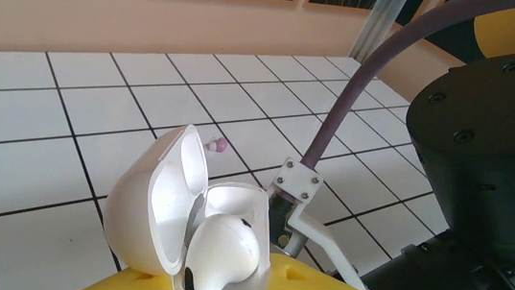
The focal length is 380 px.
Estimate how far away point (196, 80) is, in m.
0.63
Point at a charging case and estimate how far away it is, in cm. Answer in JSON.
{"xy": [160, 201], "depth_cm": 8.1}
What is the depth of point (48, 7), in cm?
54.3
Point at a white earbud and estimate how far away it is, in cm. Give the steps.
Location: (223, 246)
Endpoints: (187, 251), (258, 261)
Size in pixels = √((258 - 187)² + (261 - 251)²) = 72 px
True size ≈ 1.5 cm
Distance = focal length × true size / size in pixels = 380 × 1.5 / 72 = 7.9 cm
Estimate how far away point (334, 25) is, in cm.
85.1
